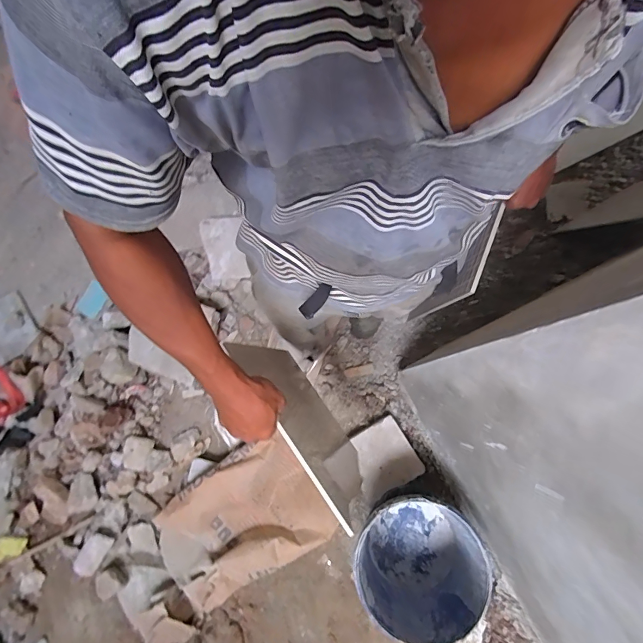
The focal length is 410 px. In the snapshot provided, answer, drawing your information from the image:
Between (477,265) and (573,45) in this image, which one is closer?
(573,45)

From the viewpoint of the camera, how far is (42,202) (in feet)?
4.966

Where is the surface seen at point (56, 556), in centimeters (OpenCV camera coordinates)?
(-83.9, 74.3, 130.3)

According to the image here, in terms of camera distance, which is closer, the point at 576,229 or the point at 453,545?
the point at 453,545

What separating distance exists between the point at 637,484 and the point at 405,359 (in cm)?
95.1

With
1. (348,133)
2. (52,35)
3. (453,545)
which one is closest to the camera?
(52,35)

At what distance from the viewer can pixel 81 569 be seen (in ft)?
3.953

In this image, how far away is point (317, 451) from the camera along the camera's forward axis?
4.202ft

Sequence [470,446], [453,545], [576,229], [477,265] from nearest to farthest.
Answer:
[477,265] → [470,446] → [453,545] → [576,229]

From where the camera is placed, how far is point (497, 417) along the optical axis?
660 mm

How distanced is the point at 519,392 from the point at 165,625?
1201mm

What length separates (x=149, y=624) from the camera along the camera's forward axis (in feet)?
3.821

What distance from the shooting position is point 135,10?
0.194 metres

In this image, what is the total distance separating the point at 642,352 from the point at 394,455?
1.040 meters

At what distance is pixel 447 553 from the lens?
4.025 feet

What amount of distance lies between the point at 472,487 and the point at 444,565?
363 millimetres

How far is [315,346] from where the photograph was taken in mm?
1306

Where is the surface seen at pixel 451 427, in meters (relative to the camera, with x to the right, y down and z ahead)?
(0.304, 0.247, 0.960)

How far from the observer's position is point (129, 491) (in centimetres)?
128.3

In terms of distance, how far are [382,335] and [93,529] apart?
1.095m

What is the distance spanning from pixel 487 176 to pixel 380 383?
1054 mm

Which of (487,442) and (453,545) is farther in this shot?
(453,545)

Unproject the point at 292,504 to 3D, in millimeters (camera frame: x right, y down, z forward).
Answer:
(-89, 568, 1281)
